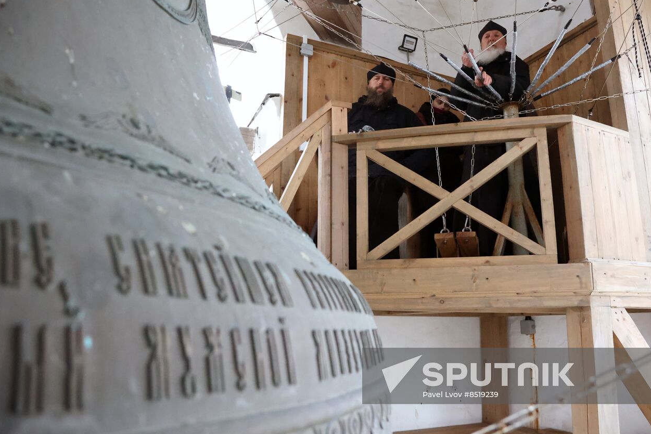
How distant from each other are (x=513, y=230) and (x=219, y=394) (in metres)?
2.27

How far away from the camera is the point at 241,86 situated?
524cm

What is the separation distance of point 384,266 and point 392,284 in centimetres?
10

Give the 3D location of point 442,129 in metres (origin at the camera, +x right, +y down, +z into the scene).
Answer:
(0.57, -0.43, 2.62)

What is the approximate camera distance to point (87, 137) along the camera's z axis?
46 cm

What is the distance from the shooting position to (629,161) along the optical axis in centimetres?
277

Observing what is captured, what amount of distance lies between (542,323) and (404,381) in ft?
3.63

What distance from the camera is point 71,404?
12.7 inches

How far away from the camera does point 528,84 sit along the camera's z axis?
3.13 m

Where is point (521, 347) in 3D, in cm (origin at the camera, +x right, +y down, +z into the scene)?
(150, 101, 413)

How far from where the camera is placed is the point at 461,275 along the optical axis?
2.45m

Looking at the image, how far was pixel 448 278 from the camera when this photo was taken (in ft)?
8.10

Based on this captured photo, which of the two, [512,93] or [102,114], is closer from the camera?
[102,114]

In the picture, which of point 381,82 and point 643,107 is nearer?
point 643,107

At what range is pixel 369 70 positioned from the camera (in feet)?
13.1

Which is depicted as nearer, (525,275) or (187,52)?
(187,52)

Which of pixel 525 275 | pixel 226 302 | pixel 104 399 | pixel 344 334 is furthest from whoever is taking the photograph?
pixel 525 275

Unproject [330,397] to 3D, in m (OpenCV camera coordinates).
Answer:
(0.00, 0.16, 0.49)

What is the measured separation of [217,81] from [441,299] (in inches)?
75.8

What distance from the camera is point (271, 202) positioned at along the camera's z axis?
0.71m

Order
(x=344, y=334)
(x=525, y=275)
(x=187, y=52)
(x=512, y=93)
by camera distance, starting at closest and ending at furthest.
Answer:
1. (x=344, y=334)
2. (x=187, y=52)
3. (x=525, y=275)
4. (x=512, y=93)

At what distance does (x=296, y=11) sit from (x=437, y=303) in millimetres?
2775

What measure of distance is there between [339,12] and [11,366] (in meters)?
4.39
